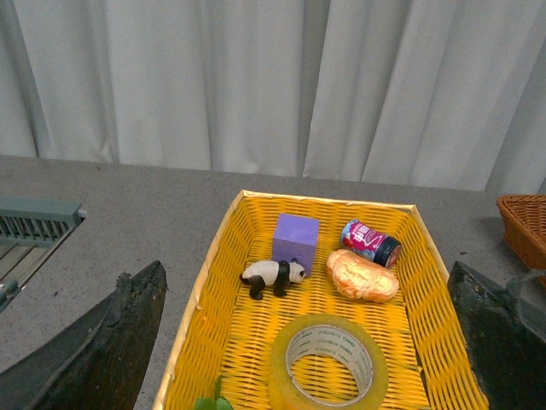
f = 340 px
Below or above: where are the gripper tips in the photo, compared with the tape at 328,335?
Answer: above
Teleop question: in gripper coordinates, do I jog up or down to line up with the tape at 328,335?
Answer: down
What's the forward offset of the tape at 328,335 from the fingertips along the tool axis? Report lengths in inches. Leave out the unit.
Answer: 6.6
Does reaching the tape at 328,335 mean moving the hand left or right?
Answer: right
